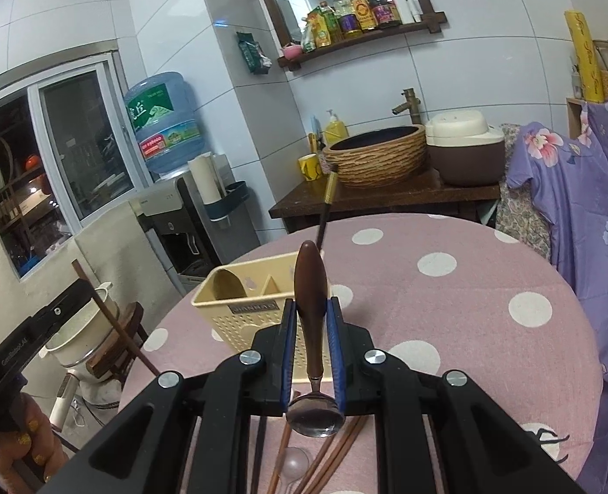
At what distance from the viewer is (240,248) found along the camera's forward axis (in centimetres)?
109.8

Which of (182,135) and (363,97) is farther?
(363,97)

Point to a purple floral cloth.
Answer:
(606, 218)

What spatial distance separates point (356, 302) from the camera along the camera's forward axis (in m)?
0.415

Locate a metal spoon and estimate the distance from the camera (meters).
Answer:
(311, 296), 0.118 meters

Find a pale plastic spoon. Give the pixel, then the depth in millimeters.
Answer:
[295, 462], 217 millimeters

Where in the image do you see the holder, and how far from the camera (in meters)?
[241,305], 0.250 meters

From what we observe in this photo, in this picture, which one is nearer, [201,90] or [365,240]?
[365,240]

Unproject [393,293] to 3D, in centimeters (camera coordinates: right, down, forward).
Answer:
(14.1, 7.4, 40.2)

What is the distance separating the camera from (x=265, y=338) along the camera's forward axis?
0.097 m

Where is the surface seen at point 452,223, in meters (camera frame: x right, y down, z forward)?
(0.316, -0.048, 0.507)

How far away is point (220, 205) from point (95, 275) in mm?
598

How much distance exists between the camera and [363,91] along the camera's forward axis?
1003 millimetres

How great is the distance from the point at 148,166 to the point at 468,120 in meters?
1.111

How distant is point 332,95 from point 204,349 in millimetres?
1123

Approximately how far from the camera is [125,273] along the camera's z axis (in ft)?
3.080

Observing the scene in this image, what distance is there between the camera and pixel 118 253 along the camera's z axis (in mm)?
913

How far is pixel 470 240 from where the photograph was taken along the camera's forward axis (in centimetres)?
43.8

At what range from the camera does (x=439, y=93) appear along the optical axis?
0.862 m

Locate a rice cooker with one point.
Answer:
[467,153]

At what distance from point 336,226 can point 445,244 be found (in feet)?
0.960

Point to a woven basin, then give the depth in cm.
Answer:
[376,157], 73.9 cm

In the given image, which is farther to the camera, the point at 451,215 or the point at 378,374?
the point at 451,215
